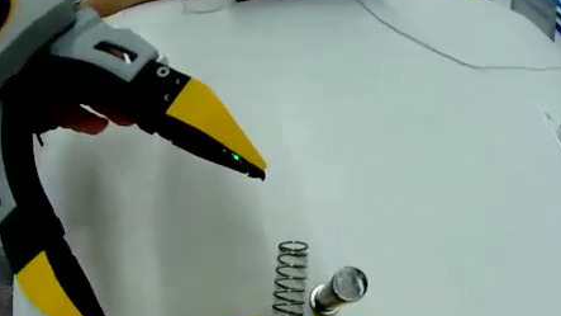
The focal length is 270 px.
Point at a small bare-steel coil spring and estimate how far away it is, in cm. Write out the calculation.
Position in the image: (291, 251)
Endpoints: (274, 290), (304, 293)
Size in pixels = sqrt((304 - 274)^2 + (293 - 290)^2) = 30 px
True size ≈ 1.5 cm
Distance from the camera = focal length * true size / size in pixels = 270 * 1.5 / 30 = 13.5 cm
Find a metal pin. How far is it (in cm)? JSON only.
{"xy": [346, 287], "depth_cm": 7.6}
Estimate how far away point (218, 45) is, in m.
0.237
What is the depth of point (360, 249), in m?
0.140
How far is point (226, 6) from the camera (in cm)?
29.0
